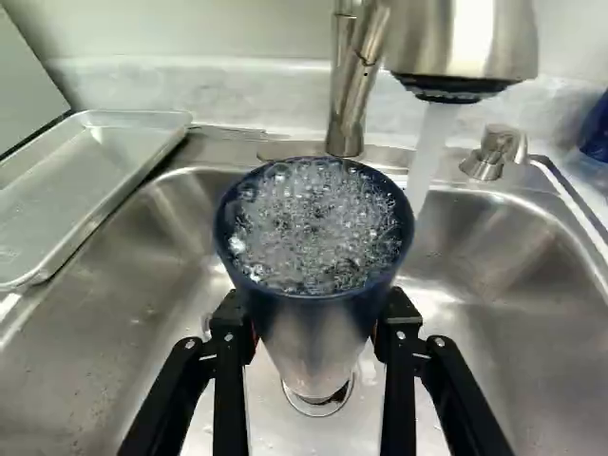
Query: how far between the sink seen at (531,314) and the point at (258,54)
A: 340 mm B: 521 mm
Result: B
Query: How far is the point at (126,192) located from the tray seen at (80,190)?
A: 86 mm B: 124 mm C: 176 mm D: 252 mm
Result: A
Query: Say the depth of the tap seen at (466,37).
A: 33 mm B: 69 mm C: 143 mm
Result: B
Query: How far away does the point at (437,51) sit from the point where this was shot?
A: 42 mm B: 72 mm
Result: B
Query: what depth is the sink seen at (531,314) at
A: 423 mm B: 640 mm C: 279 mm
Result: C
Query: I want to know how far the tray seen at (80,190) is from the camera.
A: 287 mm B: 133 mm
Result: A
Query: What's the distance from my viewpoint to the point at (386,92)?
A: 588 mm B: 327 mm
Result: B
